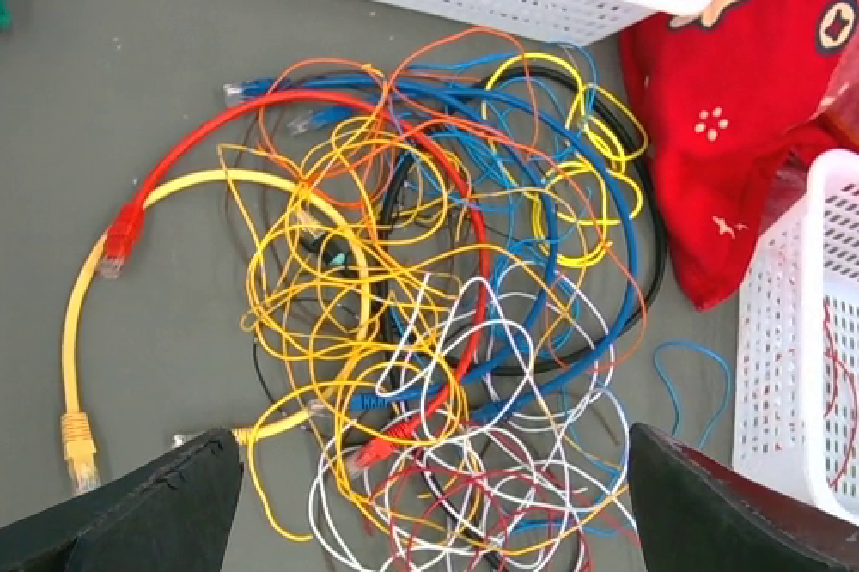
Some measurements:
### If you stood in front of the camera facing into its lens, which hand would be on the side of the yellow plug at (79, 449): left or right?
right

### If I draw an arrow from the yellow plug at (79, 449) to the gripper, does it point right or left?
right

